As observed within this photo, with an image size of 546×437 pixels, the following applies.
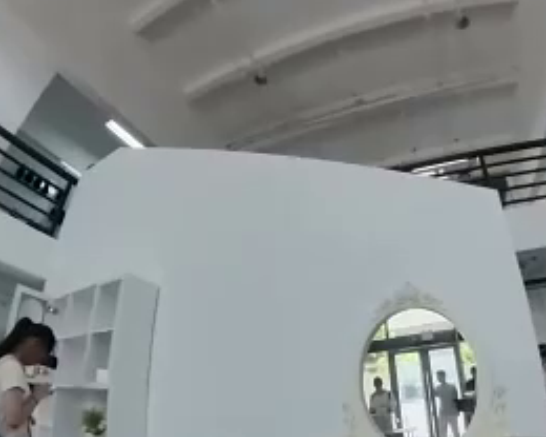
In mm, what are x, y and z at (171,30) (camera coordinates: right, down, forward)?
(-1751, -3030, 5136)

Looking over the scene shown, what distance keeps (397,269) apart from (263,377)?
0.817 meters

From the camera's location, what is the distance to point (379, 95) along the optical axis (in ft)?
17.766

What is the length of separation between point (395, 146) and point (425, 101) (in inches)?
42.52

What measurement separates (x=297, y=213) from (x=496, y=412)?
1410 millimetres

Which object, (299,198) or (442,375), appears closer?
(442,375)

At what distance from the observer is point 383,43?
15.262 feet

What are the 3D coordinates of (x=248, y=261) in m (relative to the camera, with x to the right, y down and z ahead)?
(-0.139, 0.238, 1.824)

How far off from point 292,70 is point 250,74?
27.65 inches

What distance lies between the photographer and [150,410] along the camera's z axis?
5.556 feet

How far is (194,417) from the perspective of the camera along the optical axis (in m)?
1.515

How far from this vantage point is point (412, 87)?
5.126 meters

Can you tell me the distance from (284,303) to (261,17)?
15.612 feet

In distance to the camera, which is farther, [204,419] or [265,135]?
[265,135]

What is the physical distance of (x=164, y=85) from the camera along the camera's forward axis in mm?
5915

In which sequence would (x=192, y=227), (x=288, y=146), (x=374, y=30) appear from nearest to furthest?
(x=192, y=227), (x=374, y=30), (x=288, y=146)

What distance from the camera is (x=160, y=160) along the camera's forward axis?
3.035 metres

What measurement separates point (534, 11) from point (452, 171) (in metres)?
3.112

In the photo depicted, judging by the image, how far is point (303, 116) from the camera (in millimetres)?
6054

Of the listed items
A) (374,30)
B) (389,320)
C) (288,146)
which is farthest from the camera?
(288,146)

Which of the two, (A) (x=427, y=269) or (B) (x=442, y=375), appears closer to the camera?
(B) (x=442, y=375)

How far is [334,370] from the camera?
123.4cm

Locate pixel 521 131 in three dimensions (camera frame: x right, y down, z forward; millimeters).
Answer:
(4598, -1960, 4934)
